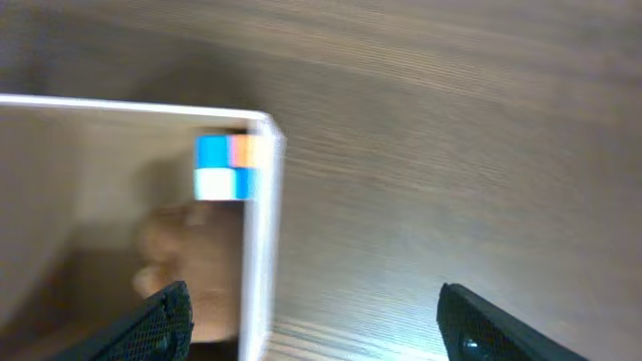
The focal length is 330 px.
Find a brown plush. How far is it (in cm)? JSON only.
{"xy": [191, 242], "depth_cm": 23.5}
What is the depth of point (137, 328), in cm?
6.7
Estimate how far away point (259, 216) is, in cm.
24.8
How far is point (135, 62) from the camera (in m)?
0.305
